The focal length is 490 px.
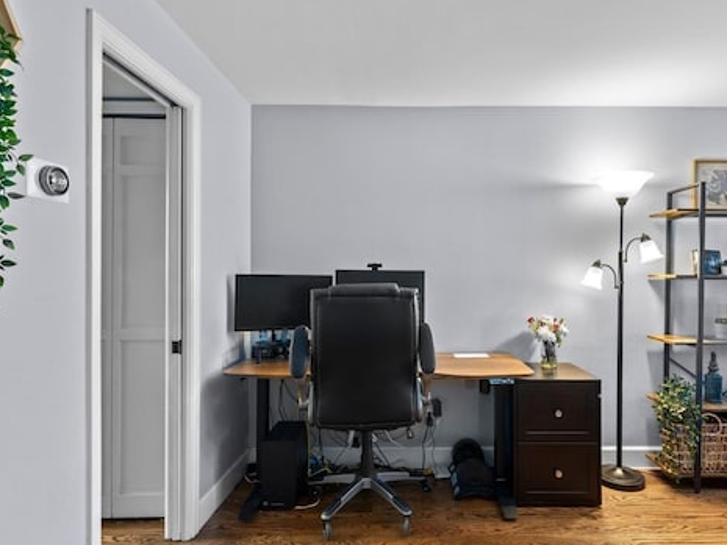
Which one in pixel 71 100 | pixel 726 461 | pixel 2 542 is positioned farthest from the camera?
pixel 726 461

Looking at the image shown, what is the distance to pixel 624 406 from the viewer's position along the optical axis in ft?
10.6

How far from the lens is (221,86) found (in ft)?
9.56

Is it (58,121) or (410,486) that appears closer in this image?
(58,121)

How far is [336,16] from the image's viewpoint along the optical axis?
218 centimetres

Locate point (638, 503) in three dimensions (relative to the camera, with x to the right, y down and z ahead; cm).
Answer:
(160, 135, 270)

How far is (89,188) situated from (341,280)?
1.66m

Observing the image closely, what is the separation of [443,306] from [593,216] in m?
1.22

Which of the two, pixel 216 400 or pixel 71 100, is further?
pixel 216 400

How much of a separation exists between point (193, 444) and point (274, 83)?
2080 mm

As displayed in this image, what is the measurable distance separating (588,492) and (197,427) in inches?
85.3

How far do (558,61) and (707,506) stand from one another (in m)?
2.65

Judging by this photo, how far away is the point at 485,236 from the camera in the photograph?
3333 millimetres

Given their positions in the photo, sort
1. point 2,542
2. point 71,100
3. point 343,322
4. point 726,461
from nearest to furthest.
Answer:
point 2,542 → point 71,100 → point 343,322 → point 726,461

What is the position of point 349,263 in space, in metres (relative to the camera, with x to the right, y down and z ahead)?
(-0.09, -0.06, 3.41)

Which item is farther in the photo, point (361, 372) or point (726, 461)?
point (726, 461)

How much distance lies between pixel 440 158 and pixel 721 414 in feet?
8.38

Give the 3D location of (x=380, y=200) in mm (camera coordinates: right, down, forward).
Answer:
(127, -498, 3397)

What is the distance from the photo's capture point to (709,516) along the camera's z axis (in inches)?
99.3

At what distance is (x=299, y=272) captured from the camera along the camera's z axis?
135 inches

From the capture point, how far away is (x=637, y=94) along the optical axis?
2.96 m

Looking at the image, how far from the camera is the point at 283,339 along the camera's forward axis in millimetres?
3186

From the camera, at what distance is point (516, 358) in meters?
3.23
